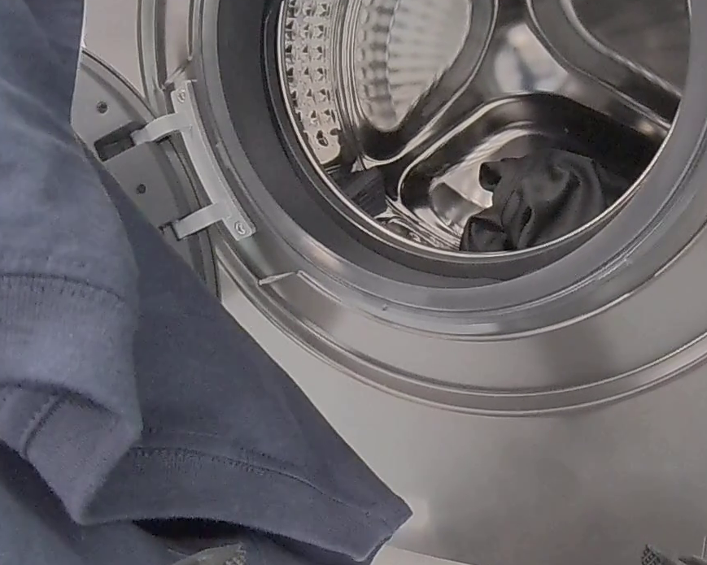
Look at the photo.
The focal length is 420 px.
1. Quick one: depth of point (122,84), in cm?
30.1 cm.
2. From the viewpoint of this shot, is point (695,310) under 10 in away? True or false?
True.
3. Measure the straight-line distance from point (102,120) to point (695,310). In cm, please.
39.4 cm.
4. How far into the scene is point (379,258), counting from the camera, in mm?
327 mm.
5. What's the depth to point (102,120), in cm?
28.5 cm.
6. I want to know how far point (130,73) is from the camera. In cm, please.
33.7 cm.
